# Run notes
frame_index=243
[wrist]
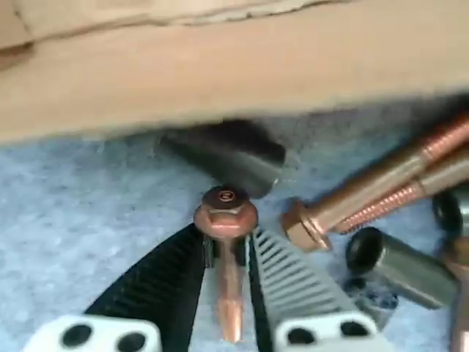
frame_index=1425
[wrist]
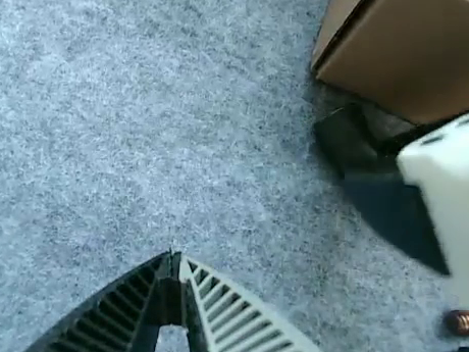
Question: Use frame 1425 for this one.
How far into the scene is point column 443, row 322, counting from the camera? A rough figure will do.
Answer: I'd estimate 170 mm.

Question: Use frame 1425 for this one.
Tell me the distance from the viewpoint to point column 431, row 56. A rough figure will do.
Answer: Roughly 157 mm.

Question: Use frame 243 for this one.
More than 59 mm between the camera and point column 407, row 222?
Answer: Yes.

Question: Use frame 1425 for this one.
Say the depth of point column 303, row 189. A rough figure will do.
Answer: Its depth is about 173 mm.

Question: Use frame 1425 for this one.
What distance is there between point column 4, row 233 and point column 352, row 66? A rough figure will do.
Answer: About 133 mm.

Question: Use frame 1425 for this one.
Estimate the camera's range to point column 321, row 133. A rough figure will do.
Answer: It's about 176 mm away.

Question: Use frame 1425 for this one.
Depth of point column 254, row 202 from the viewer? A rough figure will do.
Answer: Looks like 166 mm.

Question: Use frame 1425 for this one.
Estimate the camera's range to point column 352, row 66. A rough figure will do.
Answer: About 174 mm from the camera.

